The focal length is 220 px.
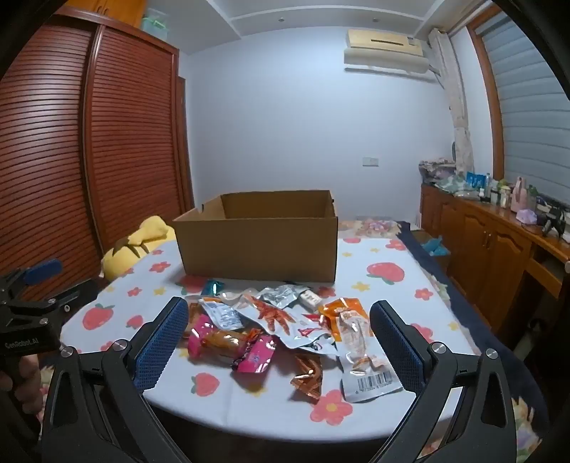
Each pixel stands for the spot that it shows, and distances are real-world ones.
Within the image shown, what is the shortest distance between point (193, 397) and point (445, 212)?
201.7 centimetres

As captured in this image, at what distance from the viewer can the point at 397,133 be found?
1813 millimetres

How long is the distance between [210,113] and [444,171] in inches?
97.98

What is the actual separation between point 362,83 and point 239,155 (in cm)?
151.5

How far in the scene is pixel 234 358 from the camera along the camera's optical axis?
224 mm

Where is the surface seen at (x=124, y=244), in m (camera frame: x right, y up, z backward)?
(-0.580, -0.034, -0.678)

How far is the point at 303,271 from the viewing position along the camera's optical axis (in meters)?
0.384

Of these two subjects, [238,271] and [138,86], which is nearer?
[238,271]

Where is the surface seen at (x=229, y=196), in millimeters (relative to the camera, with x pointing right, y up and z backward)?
(-137, 110, -599)

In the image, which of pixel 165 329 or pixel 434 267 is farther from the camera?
pixel 434 267

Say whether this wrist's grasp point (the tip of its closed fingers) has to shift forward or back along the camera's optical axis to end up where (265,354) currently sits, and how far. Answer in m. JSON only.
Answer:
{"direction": "forward", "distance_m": 0.089}

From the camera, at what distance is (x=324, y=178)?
2139 millimetres

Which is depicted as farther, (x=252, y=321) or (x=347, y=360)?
(x=252, y=321)

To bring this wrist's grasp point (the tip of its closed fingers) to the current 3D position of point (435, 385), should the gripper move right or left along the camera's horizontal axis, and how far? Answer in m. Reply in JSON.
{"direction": "right", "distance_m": 0.046}

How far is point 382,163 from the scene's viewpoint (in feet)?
6.423

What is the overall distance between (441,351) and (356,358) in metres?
0.182

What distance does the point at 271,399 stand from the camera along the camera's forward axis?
0.185 m

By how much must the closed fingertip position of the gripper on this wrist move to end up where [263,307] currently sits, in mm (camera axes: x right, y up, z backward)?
(-24, -68, -180)

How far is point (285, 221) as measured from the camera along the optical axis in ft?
1.142

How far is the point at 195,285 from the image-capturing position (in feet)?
1.312

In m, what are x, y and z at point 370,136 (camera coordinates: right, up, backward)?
(0.911, 0.987, -1.886)

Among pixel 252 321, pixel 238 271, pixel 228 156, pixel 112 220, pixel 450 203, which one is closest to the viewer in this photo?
pixel 252 321

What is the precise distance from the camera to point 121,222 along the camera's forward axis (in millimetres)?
869

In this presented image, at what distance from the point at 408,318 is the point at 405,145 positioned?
2181mm

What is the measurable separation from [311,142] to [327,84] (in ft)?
2.151

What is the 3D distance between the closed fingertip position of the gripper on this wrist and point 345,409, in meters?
0.157

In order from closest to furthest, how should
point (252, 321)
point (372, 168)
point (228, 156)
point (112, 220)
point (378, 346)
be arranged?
point (378, 346)
point (252, 321)
point (112, 220)
point (372, 168)
point (228, 156)
